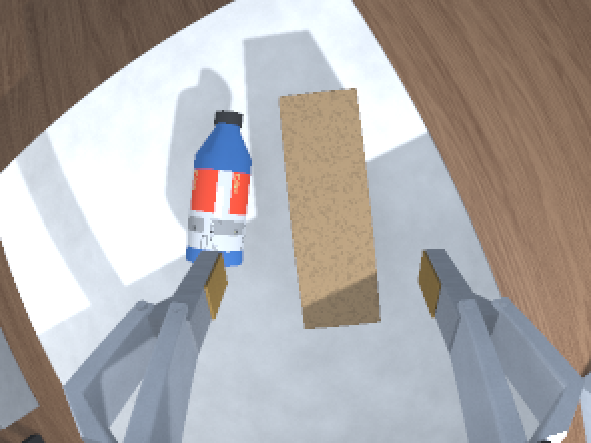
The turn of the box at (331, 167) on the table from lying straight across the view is 84 deg.
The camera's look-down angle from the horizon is 83 deg.
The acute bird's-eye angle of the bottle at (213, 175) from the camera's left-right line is 84 deg.
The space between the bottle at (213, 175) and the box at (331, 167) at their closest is 1.5 inches.
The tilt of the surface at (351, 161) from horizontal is 0 deg.
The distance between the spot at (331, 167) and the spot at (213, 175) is 4.4 inches.
